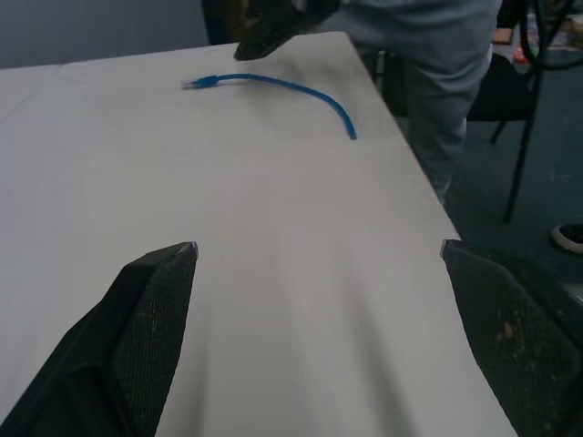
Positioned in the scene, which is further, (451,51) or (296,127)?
(451,51)

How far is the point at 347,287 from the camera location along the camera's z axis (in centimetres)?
20.5

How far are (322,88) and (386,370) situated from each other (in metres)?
0.29

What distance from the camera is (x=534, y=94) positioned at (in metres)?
0.91

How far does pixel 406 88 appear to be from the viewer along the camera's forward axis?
0.87 m

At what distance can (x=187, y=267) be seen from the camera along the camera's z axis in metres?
0.09

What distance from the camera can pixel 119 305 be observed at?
0.215 ft

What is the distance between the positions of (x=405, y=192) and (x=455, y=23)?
60.2 centimetres

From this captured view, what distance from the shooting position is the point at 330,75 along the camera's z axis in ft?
1.30

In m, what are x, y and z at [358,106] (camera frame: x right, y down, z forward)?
(0.065, -0.110, 0.347)

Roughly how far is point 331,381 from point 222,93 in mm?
324

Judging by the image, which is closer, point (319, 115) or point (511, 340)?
point (511, 340)

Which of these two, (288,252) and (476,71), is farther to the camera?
(476,71)

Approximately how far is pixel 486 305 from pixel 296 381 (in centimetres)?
11.5

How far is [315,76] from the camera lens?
0.40m

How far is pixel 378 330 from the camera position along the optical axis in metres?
0.18

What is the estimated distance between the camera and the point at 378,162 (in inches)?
11.22

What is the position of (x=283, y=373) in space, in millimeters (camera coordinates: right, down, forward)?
(-4, 74, 172)

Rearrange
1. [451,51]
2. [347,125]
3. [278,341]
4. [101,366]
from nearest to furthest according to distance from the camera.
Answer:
1. [101,366]
2. [278,341]
3. [347,125]
4. [451,51]

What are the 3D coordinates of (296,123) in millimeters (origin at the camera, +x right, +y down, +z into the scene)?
(5, -91, 336)

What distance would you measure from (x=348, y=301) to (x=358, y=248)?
0.04m

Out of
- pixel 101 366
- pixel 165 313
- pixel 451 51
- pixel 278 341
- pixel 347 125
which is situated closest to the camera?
pixel 101 366

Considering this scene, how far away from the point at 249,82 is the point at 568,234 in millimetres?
1028
